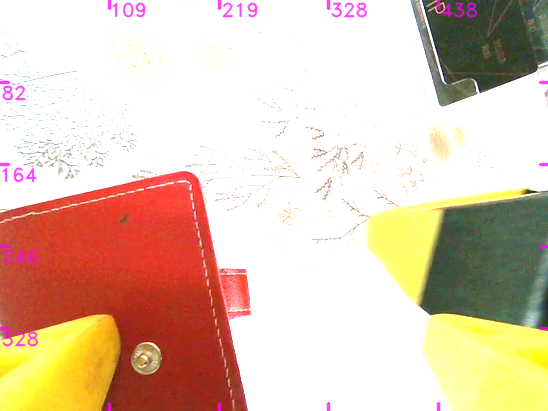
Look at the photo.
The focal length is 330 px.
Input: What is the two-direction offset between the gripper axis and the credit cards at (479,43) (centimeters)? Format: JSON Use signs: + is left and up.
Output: {"left_cm": -12.6, "up_cm": 7.3}
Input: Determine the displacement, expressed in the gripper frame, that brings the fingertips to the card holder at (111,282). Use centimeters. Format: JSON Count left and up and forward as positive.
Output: {"left_cm": 5.0, "up_cm": 1.0, "forward_cm": 0.7}
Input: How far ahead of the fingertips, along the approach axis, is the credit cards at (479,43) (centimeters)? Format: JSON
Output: {"result_cm": 16.4}
